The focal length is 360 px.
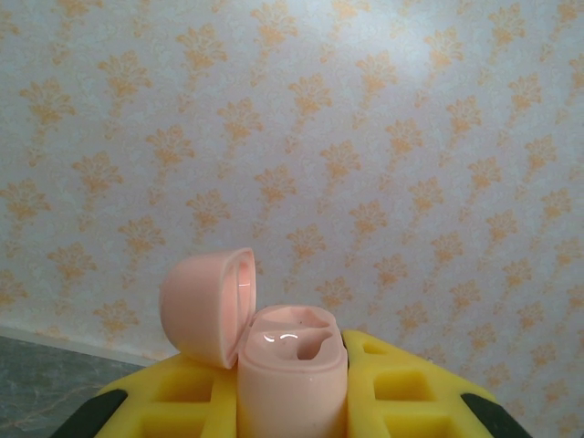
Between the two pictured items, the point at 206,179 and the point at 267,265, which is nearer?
the point at 206,179

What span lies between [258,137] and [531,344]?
598 millimetres

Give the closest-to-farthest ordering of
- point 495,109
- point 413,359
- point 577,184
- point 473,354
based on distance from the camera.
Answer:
1. point 413,359
2. point 495,109
3. point 577,184
4. point 473,354

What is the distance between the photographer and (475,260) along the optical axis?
0.57m

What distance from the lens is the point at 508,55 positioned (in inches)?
19.15

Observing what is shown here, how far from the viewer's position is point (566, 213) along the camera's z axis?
1.867ft

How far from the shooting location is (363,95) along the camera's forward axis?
0.47 meters

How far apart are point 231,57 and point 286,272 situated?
0.963 ft

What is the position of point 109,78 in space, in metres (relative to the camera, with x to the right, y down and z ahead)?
(-0.209, -0.166, 0.419)

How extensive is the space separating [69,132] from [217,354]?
1.510 feet

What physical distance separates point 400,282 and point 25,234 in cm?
52.3

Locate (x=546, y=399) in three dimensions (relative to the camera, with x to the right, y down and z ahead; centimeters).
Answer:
(48.9, 33.9, 67.3)

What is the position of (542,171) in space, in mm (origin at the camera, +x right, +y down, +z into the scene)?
(389, -74, 542)

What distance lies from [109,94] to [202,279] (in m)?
0.44

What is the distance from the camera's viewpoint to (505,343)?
622 millimetres

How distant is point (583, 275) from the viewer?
60.8 centimetres

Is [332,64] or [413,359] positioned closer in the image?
[413,359]

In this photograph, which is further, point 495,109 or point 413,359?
point 495,109

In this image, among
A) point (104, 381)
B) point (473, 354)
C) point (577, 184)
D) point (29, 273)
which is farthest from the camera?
point (473, 354)

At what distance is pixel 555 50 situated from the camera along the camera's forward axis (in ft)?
1.62

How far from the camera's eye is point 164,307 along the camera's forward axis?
6.6 cm

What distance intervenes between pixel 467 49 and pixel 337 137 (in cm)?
21.0

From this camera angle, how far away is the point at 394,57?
464 millimetres
